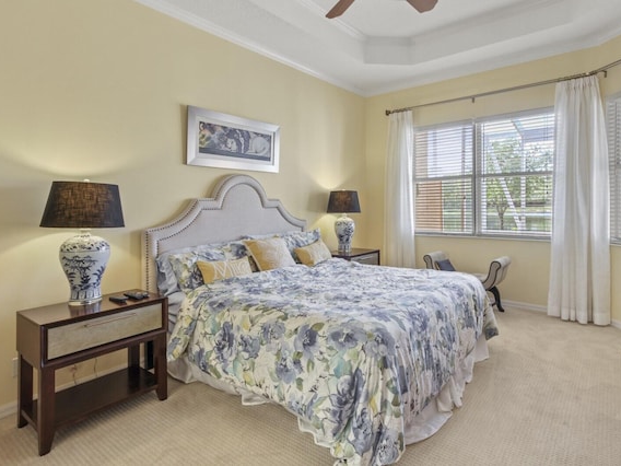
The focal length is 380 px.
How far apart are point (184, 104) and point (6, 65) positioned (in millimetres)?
1227

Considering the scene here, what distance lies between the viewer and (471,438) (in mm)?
2023

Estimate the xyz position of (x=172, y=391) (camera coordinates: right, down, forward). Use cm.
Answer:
(-95, 109, 265)

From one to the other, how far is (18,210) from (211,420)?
1771 millimetres

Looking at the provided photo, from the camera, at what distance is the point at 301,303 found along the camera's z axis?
229cm

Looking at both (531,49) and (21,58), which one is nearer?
(21,58)

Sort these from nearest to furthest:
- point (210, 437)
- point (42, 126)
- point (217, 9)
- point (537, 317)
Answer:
point (210, 437) < point (42, 126) < point (217, 9) < point (537, 317)

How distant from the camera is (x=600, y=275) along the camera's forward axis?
150 inches

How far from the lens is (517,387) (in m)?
2.58

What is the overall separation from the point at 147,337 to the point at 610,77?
15.8 feet

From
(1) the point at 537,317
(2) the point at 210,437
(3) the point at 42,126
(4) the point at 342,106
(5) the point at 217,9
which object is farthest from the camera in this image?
(4) the point at 342,106

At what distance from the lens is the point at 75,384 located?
2.68 meters

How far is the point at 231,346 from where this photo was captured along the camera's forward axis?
2.31 metres

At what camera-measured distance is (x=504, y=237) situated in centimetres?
460

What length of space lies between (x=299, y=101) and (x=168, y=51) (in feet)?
5.44

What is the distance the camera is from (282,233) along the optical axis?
4.05 meters

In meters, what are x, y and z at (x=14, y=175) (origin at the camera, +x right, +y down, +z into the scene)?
(-1.84, -0.36, 2.41)

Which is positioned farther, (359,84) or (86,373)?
(359,84)

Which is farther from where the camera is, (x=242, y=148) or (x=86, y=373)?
(x=242, y=148)

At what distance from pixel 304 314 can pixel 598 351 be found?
9.02 ft

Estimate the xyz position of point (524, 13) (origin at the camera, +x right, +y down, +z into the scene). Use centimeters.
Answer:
(215, -220, 378)

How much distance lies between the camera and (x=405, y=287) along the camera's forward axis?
2.68 m

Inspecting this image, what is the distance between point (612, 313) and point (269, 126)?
4044 millimetres
